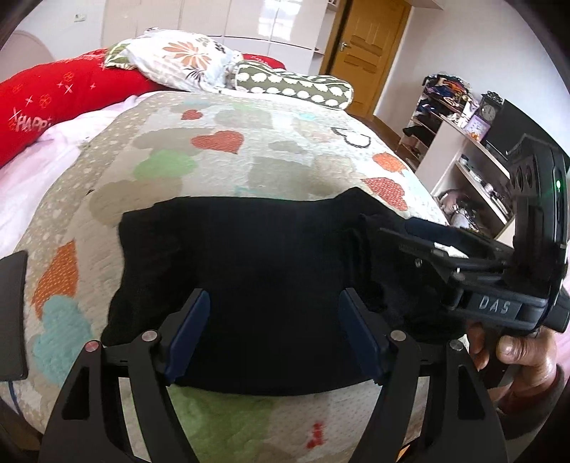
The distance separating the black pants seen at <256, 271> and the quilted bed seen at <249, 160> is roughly 20.3 cm.
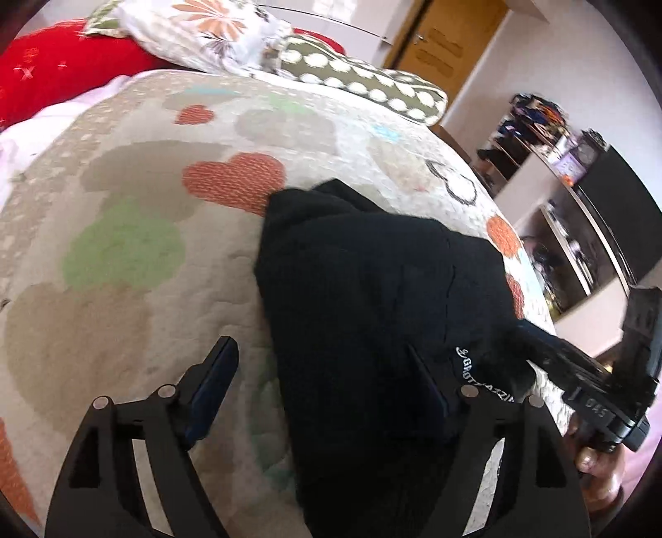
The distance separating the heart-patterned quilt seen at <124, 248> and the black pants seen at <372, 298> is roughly 15.6 cm.
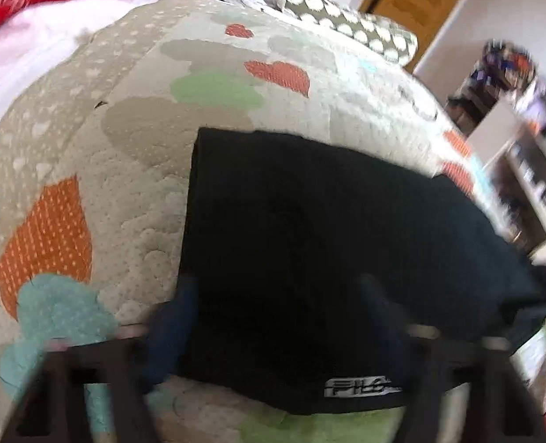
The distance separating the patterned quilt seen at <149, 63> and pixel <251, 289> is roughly 26.5 cm.
